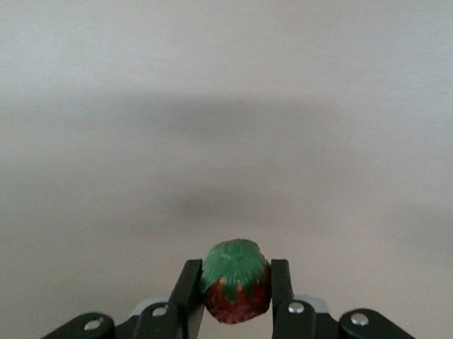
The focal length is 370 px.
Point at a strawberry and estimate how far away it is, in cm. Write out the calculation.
Position in the image: (236, 293)
Edge pixels: (235, 240), (235, 323)
Apparent size = 323 − 240 = 83 px
Actual size ≈ 3.2 cm
Depth = focal length × actual size ÷ apparent size = 370 × 3.2 ÷ 83 = 14.3 cm
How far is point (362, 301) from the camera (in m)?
0.31
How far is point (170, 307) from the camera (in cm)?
11.8
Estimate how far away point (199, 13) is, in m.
0.30
